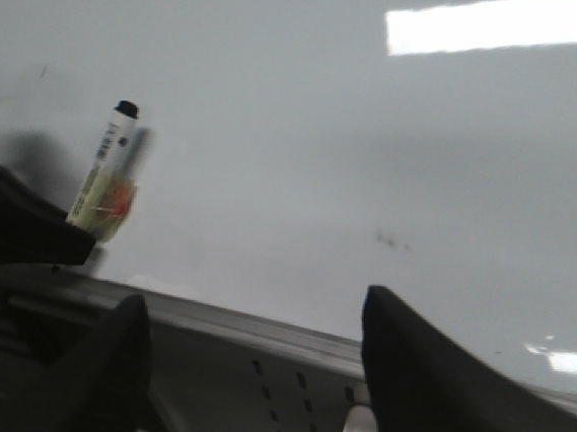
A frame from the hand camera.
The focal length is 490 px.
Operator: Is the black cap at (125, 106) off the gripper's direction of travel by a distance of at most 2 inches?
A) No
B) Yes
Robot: A
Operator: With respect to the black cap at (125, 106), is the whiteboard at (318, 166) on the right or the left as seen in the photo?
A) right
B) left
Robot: A
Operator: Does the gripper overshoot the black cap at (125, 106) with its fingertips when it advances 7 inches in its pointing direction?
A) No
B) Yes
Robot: A
